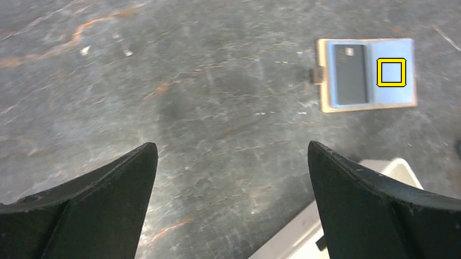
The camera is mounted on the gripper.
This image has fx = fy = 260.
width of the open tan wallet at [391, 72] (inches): 4
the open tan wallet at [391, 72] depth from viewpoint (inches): 15
